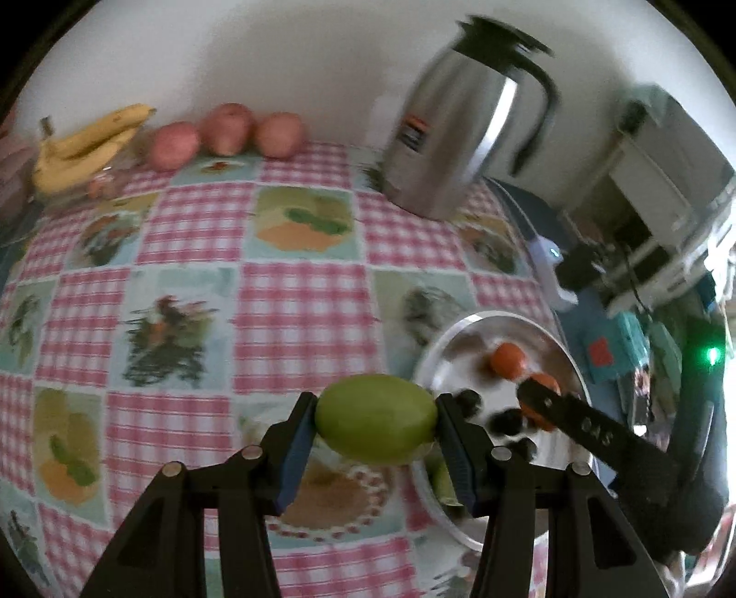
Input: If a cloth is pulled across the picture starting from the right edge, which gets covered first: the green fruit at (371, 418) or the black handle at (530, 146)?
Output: The black handle.
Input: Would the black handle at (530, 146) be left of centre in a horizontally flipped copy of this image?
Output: Yes.
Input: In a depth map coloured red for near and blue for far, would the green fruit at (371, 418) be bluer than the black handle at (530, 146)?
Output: No.
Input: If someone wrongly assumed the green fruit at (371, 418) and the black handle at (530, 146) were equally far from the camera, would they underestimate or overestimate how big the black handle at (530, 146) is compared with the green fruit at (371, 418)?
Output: Underestimate.
